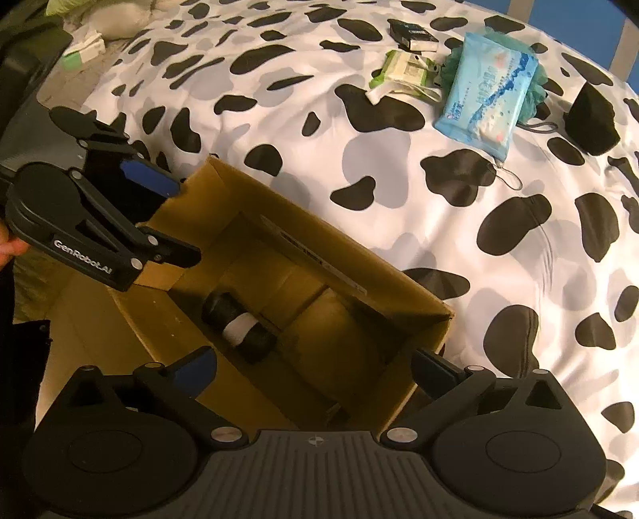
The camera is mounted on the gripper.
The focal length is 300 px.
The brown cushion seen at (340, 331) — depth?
13.4in
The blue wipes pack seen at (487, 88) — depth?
8.2in
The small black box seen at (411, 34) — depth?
12.2in
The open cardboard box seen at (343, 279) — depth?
10.6in
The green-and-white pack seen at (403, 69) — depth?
10.9in
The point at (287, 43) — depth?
13.4in
